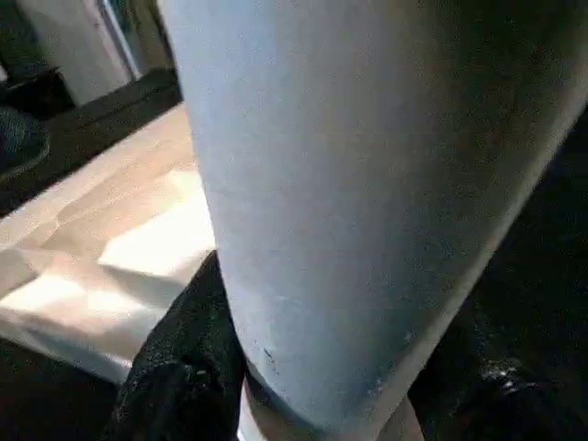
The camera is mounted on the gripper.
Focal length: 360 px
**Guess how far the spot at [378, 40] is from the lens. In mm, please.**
About 35 mm

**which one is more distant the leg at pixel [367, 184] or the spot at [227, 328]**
The spot at [227, 328]

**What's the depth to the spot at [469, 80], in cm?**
About 3.7 cm

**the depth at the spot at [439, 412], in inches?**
About 3.0 in

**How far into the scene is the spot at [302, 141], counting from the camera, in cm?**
About 4.3 cm

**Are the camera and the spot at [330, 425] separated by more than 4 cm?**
Yes

